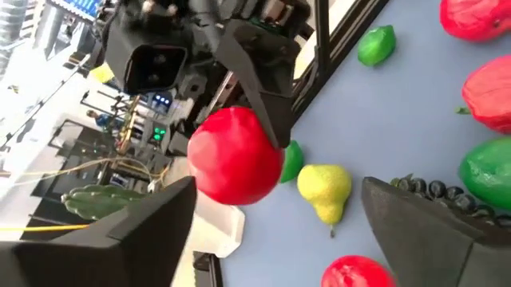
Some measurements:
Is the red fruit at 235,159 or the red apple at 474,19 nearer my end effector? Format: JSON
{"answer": "red fruit"}
